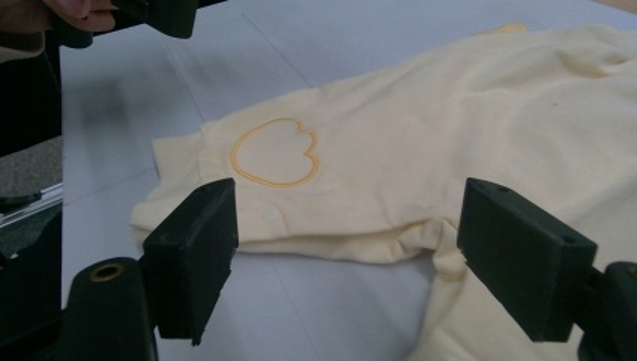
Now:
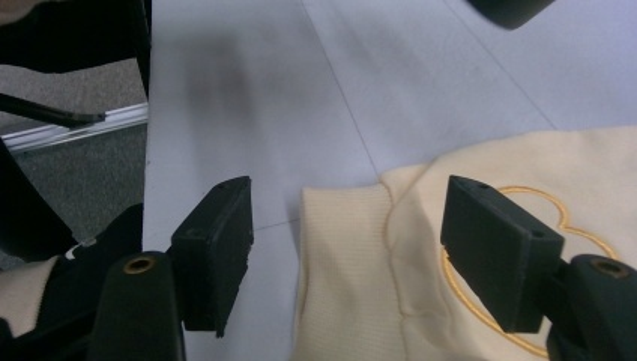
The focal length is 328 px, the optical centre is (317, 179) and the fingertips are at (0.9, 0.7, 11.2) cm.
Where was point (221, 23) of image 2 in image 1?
[111, 72]
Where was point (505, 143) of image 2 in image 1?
[272, 100]
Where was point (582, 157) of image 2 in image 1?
[315, 99]
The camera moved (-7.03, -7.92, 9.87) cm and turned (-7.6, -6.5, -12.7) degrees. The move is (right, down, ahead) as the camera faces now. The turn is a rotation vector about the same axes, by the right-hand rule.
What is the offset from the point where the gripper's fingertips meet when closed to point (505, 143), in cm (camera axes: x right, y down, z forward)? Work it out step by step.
In image 1: (272, 100)
Lens distortion: small
Corrected for the turn = (272, 100) rotated by (7.6, 6.5, 12.7) degrees = (332, 49)
Disparity in x = 332 - 505 = -173 px
Pixels from centre = 332 - 317 = 15 px
Depth = (focal length * move right - pixels from centre * move ahead) / disparity = (328 * (-7.03) - 15 * 9.87) / (-173) = (-2305.84 - 148.05) / (-173) = -2453.89 / (-173) = 14.2 cm
Right of the camera = (x - centre x) * depth / focal length = (505 - 317) * 14.2 / 328 = 8.1 cm
Down from the camera = (y - centre y) * depth / focal length = (143 - 179) * 14.2 / 328 = -1.6 cm
From the fingertips = (right, down, depth) - fingertips = (8.1, -1.6, 14.2) - (0.9, 0.7, 11.2) = (7.2, -2.3, 3.0) cm
Between the fingers? no
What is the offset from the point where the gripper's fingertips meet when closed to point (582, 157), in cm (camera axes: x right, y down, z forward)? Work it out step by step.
In image 1: (315, 99)
Lens distortion: small
Corrected for the turn = (315, 99) rotated by (7.6, 6.5, 12.7) degrees = (376, 56)
Disparity in x = 376 - 582 = -206 px
Pixels from centre = 376 - 317 = 59 px
Depth = (focal length * move right - pixels from centre * move ahead) / disparity = (328 * (-7.03) - 59 * 9.87) / (-206) = (-2305.84 - 582.33) / (-206) = -2888.17 / (-206) = 14.0 cm
Right of the camera = (x - centre x) * depth / focal length = (582 - 317) * 14.0 / 328 = 11.3 cm
Down from the camera = (y - centre y) * depth / focal length = (157 - 179) * 14.0 / 328 = -0.9 cm
From the fingertips = (right, down, depth) - fingertips = (11.3, -0.9, 14.0) - (0.9, 0.7, 11.2) = (10.4, -1.6, 2.8) cm
Between the fingers? no
